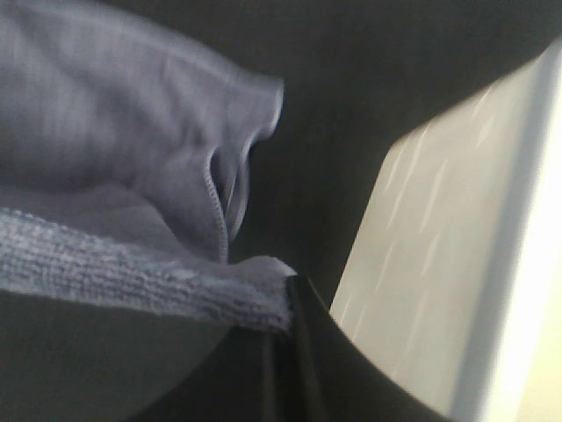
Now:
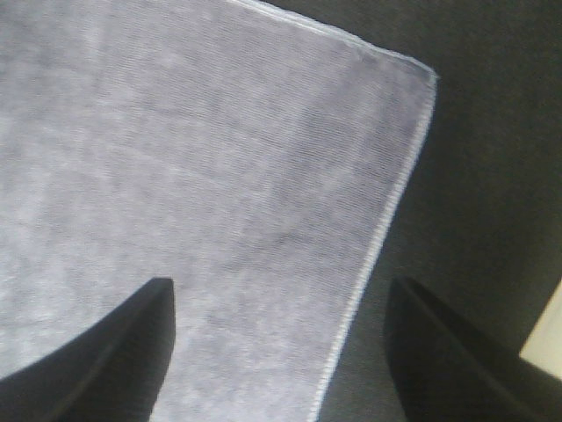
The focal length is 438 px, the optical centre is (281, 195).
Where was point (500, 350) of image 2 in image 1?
on the gripper
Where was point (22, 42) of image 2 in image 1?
out of view
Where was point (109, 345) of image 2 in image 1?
on the gripper
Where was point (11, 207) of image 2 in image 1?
out of view
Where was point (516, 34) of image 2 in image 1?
[287, 144]
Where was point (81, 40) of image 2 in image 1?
out of view
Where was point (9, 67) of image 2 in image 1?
out of view
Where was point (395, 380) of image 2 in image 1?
on the gripper
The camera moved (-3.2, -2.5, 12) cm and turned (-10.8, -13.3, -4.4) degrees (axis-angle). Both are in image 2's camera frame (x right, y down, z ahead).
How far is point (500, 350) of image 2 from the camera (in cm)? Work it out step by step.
Match in image 1: it moves with the camera, so can't triangulate
Estimated depth ≈ 8.3 cm
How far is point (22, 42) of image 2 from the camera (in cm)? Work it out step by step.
Match in image 1: out of view, so can't triangulate
Estimated depth ≈ 23.5 cm
